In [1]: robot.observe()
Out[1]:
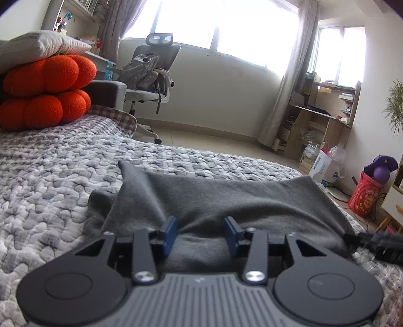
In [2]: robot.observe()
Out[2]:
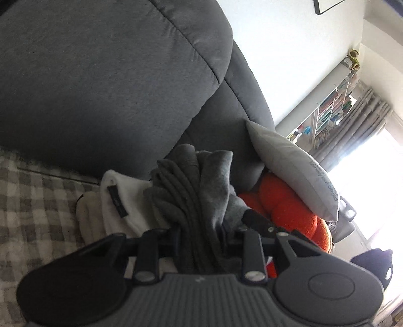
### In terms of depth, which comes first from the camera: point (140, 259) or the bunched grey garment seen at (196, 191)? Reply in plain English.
Checking point (140, 259) against the bunched grey garment seen at (196, 191), the one with less depth is point (140, 259).

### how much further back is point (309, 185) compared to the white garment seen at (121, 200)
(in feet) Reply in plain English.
Point (309, 185) is farther from the camera than the white garment seen at (121, 200) by 1.0 feet.

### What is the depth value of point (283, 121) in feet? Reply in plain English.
Looking through the camera, point (283, 121) is about 4.0 feet away.

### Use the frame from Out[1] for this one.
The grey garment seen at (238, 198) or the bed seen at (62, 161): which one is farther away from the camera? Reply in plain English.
Of the grey garment seen at (238, 198) and the bed seen at (62, 161), the camera is farther from the bed.

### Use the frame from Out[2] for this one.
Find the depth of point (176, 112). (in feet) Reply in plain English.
Point (176, 112) lies at roughly 1.0 feet from the camera.

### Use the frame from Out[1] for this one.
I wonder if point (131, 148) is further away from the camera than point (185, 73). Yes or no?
no

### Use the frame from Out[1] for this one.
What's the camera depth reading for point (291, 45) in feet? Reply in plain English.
The image puts point (291, 45) at a depth of 6.5 feet.

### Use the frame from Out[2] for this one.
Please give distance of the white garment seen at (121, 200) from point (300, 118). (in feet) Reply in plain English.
The Euclidean distance from the white garment seen at (121, 200) to point (300, 118) measures 4.6 feet.

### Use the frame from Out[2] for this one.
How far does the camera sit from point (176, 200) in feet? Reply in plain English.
The camera is separated from point (176, 200) by 0.4 feet.

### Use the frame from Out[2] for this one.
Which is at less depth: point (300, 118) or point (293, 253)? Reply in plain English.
In the comparison between point (300, 118) and point (293, 253), the closer to the camera is point (293, 253).

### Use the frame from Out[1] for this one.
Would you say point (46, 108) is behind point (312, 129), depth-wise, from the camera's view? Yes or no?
no

